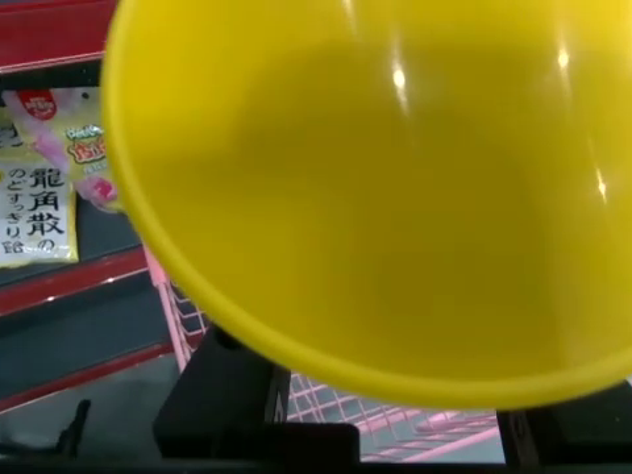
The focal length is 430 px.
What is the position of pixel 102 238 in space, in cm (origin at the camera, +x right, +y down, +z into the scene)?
(-31.4, 0.4, 66.3)

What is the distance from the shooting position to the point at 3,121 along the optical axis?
703 mm

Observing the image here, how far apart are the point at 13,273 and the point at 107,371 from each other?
421mm

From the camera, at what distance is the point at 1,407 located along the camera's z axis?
0.938m

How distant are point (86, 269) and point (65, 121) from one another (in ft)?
0.712

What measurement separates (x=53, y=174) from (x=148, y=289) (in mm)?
415

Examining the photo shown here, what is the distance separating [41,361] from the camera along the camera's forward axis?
953 mm

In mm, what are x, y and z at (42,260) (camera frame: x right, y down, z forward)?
(-379, 33, 631)

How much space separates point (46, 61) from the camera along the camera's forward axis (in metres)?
0.319

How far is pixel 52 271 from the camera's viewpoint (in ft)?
2.098

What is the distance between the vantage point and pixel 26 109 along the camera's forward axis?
1.757 feet

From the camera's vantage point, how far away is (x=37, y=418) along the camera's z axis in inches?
39.65

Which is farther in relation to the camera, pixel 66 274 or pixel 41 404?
pixel 41 404

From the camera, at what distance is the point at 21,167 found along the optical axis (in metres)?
0.667

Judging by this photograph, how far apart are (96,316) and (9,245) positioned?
41.0 centimetres

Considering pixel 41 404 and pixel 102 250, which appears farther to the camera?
pixel 41 404

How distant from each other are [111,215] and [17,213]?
11.7 cm

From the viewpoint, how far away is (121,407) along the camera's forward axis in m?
1.036

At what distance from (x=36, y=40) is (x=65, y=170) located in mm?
319

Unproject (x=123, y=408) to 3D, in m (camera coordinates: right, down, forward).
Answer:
(-0.444, 0.402, 1.035)
